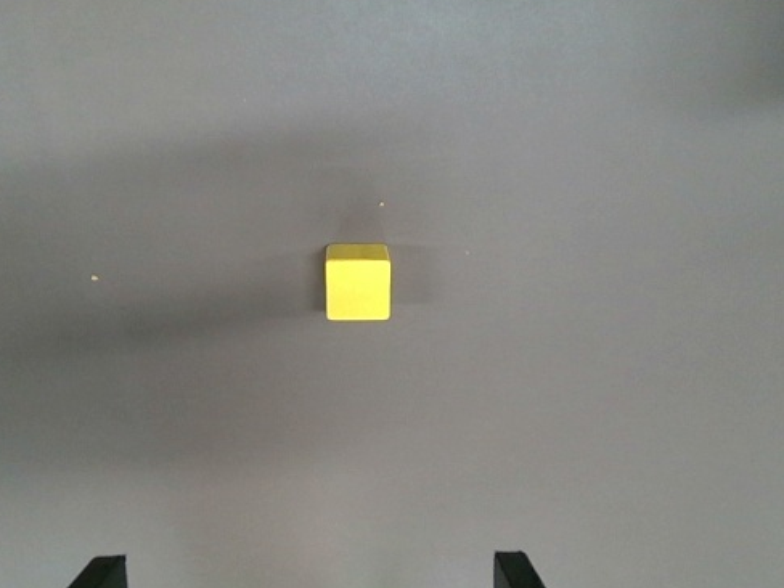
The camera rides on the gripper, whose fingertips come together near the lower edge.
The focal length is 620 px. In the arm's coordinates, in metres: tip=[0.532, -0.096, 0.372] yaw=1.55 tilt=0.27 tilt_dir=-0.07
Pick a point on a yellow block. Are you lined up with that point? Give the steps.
Yellow block: pixel (357, 270)
Going straight down, the gripper lands at: (340, 235)
Offset right in the image ~ 0.014 m
Offset up in the image ~ -0.016 m
Image right, in the arm's axes = (cos(yaw), sin(yaw)) = (cos(1.55), sin(1.55)) = (0.021, 1.000)
Image up, in the arm's axes = (-sin(yaw), cos(yaw)) = (-1.000, 0.021)
Move = offset right * image right + offset up * image up = 0.014 * (0.021, 1.000) + (-0.016) * (-1.000, 0.021) = (0.016, 0.014) m
Goal = tip + move = (0.532, -0.096) + (0.016, 0.014) = (0.548, -0.082) m
Distance to move = sqrt(0.016**2 + 0.014**2) = 0.021 m
Lined up (within 0.02 m)? 0.021 >= 0.02, so no
